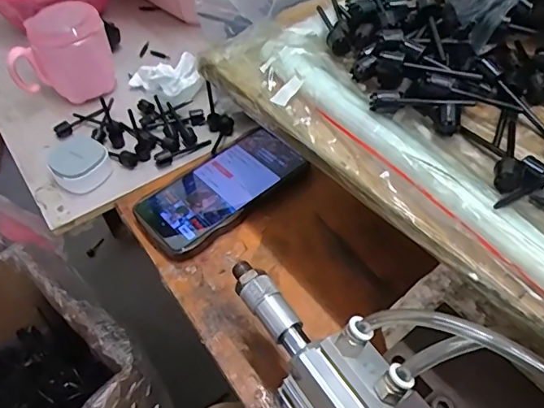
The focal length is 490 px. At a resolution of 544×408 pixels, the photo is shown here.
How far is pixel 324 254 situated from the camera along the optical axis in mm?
432

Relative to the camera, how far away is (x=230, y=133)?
51.6cm

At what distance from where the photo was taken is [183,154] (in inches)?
19.82

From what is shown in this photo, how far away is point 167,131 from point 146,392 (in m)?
0.366

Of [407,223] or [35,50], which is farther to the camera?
[35,50]

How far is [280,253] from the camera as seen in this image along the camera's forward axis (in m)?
0.425

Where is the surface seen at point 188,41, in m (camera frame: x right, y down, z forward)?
(-0.108, -0.209, 0.624)

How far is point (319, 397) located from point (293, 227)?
20.2 centimetres

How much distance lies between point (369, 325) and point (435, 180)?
86 mm

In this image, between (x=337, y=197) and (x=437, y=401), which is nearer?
(x=437, y=401)

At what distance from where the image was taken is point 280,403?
0.281m

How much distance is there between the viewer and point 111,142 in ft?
1.711

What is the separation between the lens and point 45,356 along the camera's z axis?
84.1 cm

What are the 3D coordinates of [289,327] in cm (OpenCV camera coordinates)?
(1.1, 7.7, 30.4)

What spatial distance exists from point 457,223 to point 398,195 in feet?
0.120

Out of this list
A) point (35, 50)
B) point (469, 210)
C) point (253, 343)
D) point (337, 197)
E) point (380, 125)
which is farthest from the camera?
point (35, 50)

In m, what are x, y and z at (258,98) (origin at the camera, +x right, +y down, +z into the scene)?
(-0.010, -0.076, 0.349)

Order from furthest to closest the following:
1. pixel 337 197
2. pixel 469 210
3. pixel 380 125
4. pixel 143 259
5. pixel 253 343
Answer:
pixel 143 259 → pixel 337 197 → pixel 253 343 → pixel 380 125 → pixel 469 210

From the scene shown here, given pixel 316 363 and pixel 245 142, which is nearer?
pixel 316 363

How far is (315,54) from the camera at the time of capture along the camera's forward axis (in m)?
0.354

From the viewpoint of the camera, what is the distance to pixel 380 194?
28.5cm

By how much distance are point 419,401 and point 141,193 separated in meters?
0.330

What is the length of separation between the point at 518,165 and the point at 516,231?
45 millimetres
